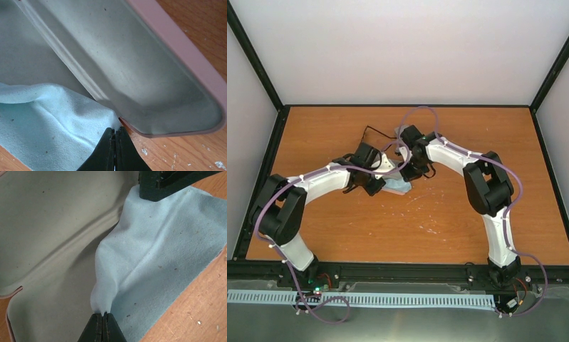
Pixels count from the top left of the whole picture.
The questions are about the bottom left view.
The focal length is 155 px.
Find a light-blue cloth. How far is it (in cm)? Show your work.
Pixel: (164, 250)
Edges: (120, 219), (189, 283)
Span in the image = √((189 − 120)² + (283 − 219)²) = 94 px
Actual span ≈ 6.5 cm
Depth = focal length × actual span ÷ span in the image = 155 × 6.5 ÷ 94 = 10.7 cm
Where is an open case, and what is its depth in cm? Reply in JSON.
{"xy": [45, 230], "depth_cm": 12.5}
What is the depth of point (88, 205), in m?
0.127
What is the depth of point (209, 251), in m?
0.100
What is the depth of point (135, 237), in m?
0.111
